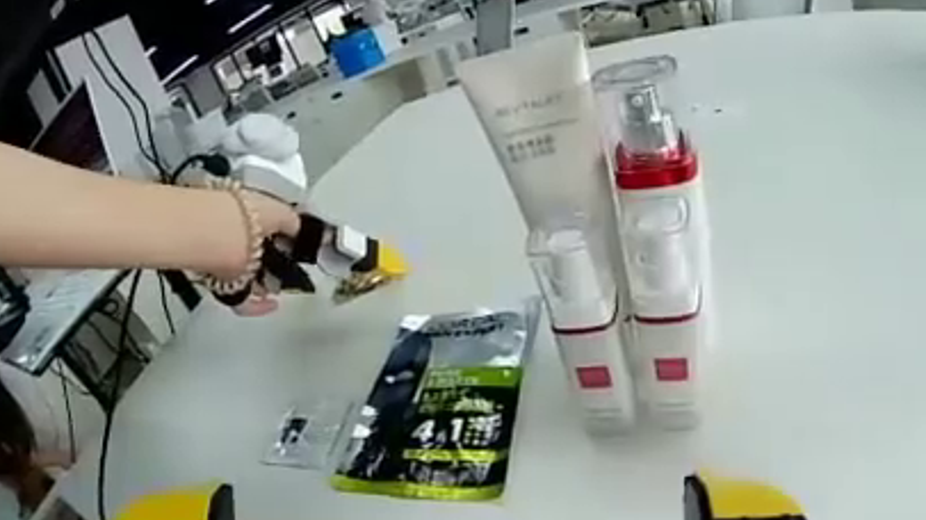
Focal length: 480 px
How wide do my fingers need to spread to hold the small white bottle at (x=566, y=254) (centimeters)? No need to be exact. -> I'd estimate 3 cm.
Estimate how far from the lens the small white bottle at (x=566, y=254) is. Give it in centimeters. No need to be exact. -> It's 18 cm away.
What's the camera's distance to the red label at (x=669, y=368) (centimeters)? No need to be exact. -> It's 19 cm away.
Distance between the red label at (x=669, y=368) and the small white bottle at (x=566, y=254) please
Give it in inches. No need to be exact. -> About 3 in.
